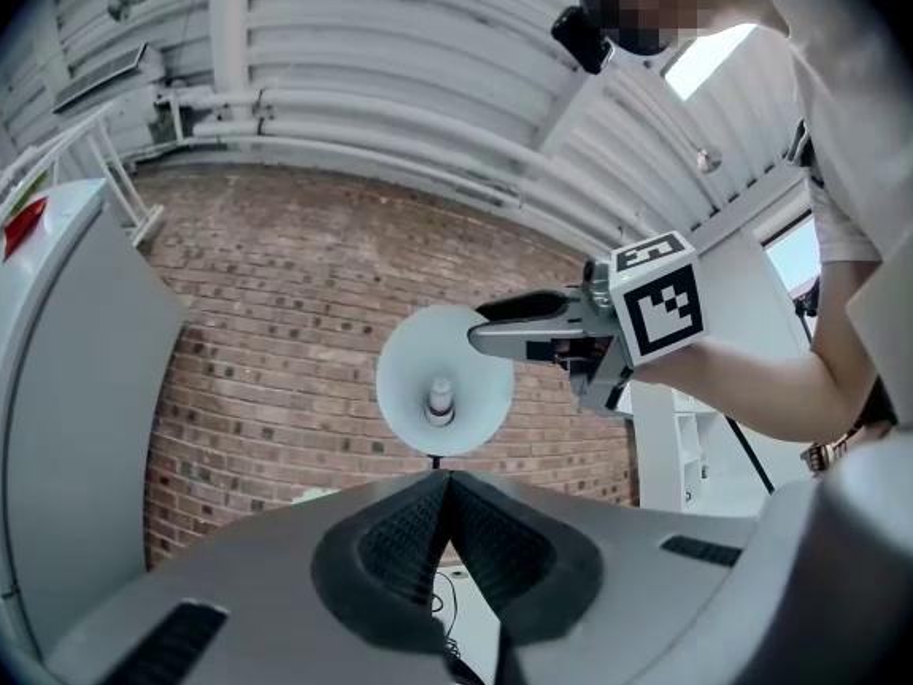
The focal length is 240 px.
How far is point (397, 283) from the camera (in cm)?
98.3
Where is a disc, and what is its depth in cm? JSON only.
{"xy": [427, 348], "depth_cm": 25.0}
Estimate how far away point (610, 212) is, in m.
1.297
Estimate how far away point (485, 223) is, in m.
1.341
